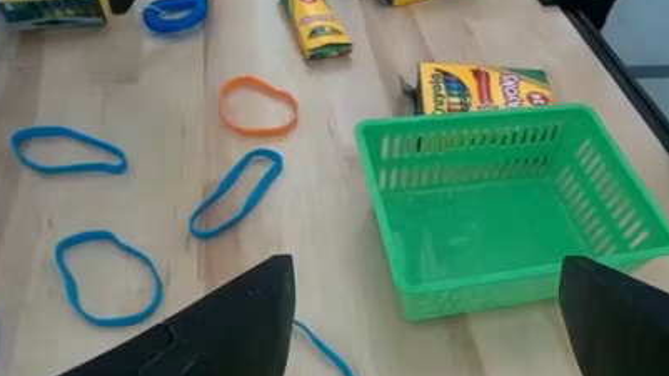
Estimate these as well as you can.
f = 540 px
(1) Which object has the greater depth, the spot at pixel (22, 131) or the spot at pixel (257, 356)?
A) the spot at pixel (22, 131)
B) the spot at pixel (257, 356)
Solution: A
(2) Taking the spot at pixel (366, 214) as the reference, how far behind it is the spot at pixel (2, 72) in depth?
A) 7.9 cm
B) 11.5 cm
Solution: A
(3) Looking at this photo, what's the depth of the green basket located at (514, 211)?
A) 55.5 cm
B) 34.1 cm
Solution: B
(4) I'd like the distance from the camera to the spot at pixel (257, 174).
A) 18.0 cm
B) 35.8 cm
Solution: B
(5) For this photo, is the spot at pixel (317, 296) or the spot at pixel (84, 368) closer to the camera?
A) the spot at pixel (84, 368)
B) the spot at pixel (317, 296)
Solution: A
